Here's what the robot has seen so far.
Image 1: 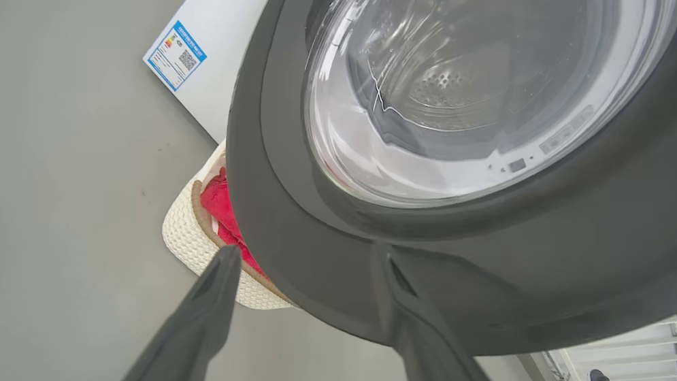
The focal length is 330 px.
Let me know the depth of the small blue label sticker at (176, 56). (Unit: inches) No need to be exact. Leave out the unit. 22
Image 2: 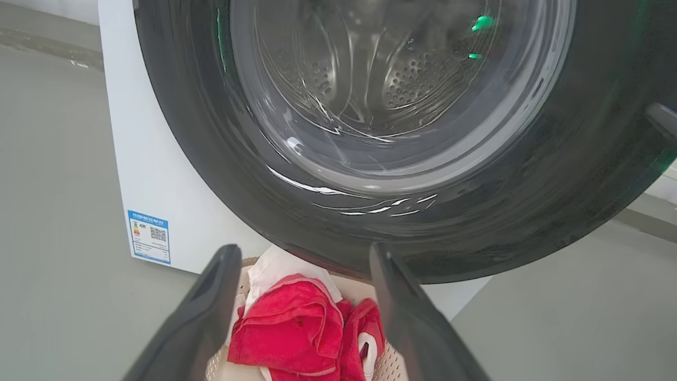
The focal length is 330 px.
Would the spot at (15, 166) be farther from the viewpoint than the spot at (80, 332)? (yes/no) Yes
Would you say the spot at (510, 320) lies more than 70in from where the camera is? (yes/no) No
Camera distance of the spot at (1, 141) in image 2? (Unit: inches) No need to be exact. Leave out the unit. 25
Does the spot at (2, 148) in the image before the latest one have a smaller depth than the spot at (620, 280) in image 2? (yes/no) Yes
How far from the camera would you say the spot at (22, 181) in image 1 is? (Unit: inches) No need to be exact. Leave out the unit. 14
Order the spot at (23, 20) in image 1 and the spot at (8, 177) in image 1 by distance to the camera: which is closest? spot at (8, 177) in image 1
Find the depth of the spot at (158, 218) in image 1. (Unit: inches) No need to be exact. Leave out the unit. 20
